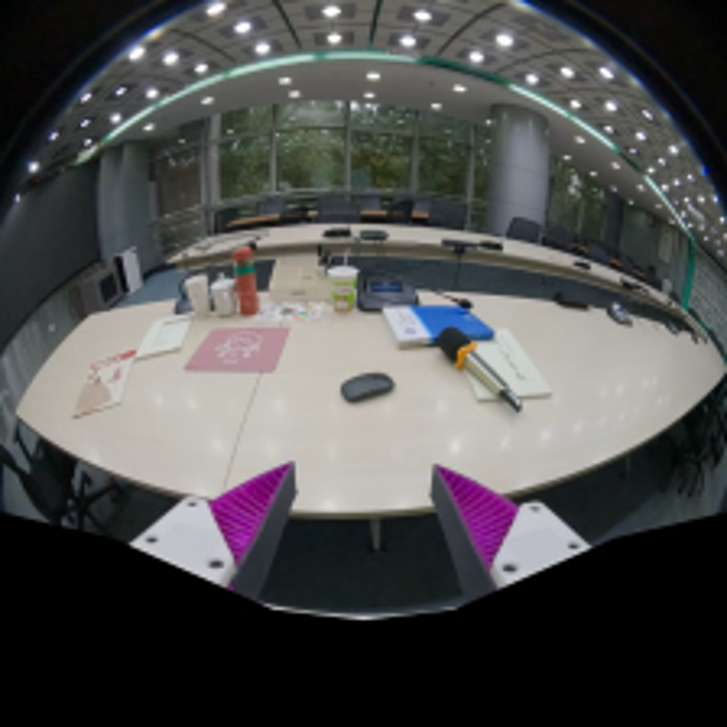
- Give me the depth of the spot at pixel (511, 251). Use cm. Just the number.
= 198.8
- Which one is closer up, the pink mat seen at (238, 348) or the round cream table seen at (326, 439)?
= round cream table
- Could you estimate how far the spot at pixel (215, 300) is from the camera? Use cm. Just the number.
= 82.3
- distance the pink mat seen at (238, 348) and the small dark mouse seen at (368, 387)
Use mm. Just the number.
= 383
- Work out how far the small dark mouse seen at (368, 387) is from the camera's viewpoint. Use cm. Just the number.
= 57.1
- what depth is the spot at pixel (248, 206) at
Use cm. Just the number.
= 446.9
